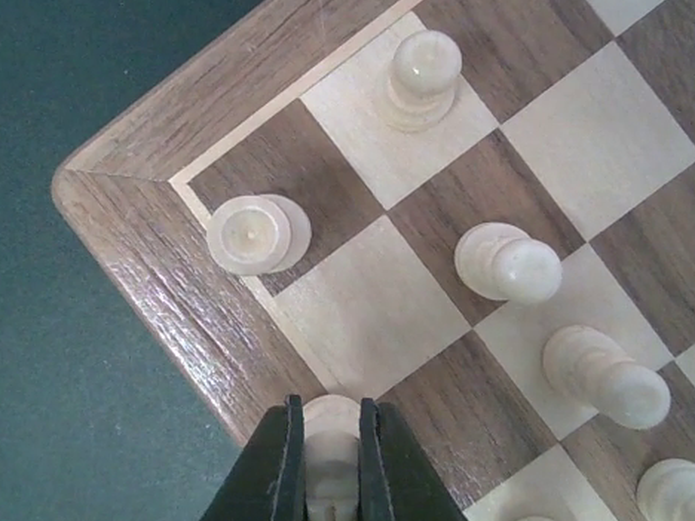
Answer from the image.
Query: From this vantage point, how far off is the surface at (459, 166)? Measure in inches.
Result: It's about 4.8 in away.
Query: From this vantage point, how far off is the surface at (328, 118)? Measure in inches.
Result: It's about 4.8 in away.
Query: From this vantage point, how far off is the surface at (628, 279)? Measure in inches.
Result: It's about 4.9 in away.
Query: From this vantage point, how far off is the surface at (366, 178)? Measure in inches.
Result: It's about 4.8 in away.
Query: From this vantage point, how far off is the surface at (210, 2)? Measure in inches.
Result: It's about 5.6 in away.
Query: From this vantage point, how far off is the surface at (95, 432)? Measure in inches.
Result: It's about 5.9 in away.
